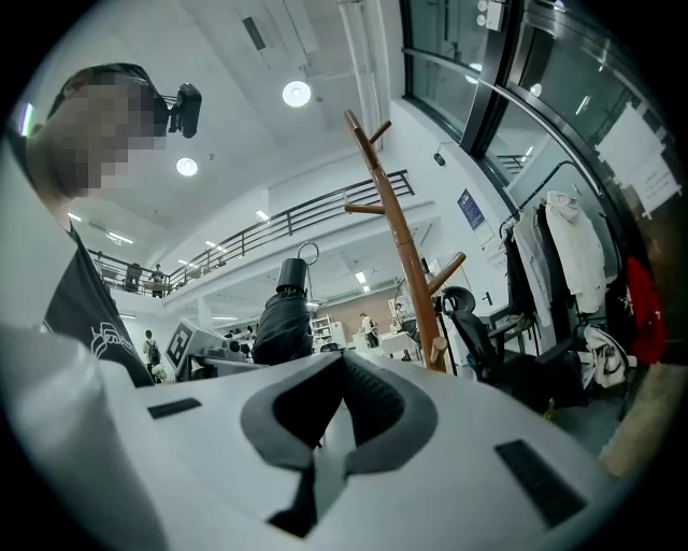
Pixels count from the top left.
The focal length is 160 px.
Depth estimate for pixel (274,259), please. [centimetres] 281 cm
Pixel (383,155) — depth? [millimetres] 3214 mm
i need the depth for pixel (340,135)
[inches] 125 in
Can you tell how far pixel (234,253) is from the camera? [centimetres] 332 cm
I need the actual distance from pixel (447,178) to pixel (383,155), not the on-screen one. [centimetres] 209 cm
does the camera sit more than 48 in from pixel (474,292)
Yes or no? Yes
